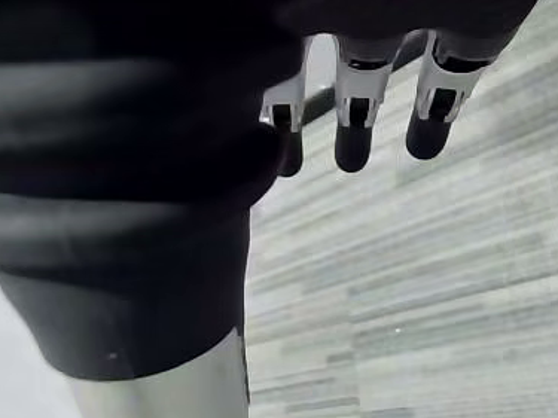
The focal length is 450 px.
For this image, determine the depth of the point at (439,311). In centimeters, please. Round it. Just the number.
63
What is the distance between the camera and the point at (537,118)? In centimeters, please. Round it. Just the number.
63
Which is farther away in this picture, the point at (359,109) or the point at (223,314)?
point at (359,109)
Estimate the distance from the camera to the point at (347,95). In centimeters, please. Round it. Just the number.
14
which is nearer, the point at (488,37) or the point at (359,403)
point at (488,37)
